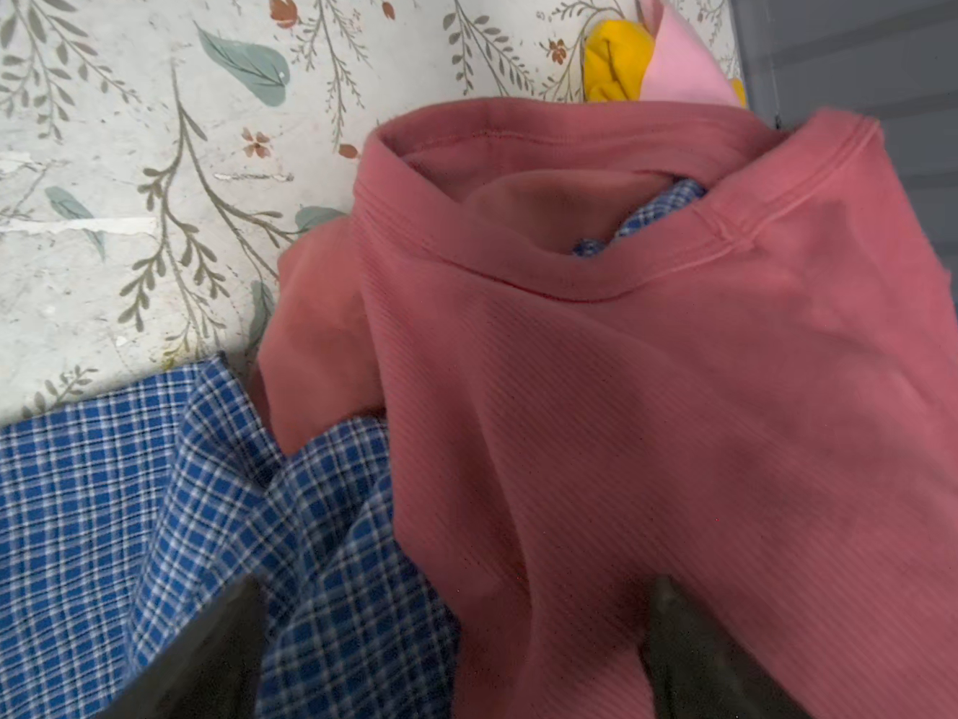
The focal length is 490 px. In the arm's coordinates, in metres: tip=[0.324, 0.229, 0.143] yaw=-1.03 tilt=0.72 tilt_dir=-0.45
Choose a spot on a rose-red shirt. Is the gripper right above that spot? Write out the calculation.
Rose-red shirt: at (689, 429)
Going straight down, the gripper lands at: (382, 539)
Gap right in the image ≈ 0.051 m
Gap up in the image ≈ 0.028 m
Image right, in the arm's axes = (cos(yaw), sin(yaw)) = (cos(-1.03), sin(-1.03)) = (0.515, -0.857)
Image up, in the arm's axes = (-sin(yaw), cos(yaw)) = (0.857, 0.515)
Move = gap right · image right + gap up · image up = 0.051 · (0.515, -0.857) + 0.028 · (0.857, 0.515) = (0.050, -0.029) m
New position = tip + move = (0.324, 0.229) + (0.050, -0.029) = (0.374, 0.200) m
Length of the move = √(0.050² + (-0.029)²) = 0.058 m
Lined up (within 0.02 m)? 0.058 ≥ 0.02, so no
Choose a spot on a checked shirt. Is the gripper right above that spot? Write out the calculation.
Checked shirt: at (14, 541)
Going straight down, the gripper lands at: (382, 539)
Gap right in the image ≈ -0.078 m
Gap up in the image ≈ -0.019 m
Image right, in the arm's axes = (cos(yaw), sin(yaw)) = (cos(-1.03), sin(-1.03)) = (0.515, -0.857)
Image up, in the arm's axes = (-sin(yaw), cos(yaw)) = (0.857, 0.515)
Move = gap right · image right + gap up · image up = -0.078 · (0.515, -0.857) + (-0.019) · (0.857, 0.515) = (-0.056, 0.057) m
New position = tip + move = (0.324, 0.229) + (-0.056, 0.057) = (0.268, 0.286) m
Length of the move = √((-0.056)² + 0.057²) = 0.080 m
Lined up (within 0.02 m)? 0.080 ≥ 0.02, so no
